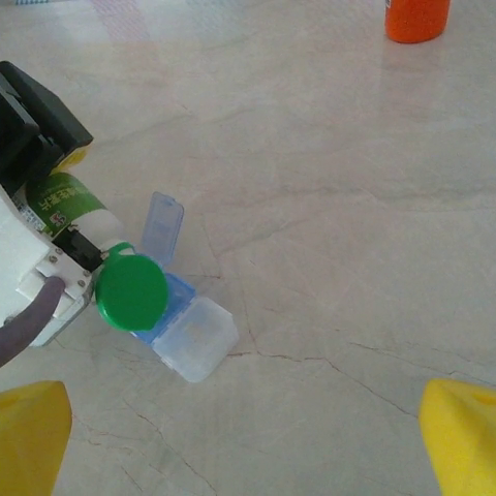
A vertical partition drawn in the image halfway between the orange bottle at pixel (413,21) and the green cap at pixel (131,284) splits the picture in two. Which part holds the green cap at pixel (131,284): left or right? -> Left.
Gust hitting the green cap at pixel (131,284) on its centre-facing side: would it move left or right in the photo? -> Left.
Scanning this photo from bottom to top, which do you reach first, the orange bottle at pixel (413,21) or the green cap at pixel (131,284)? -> The green cap.
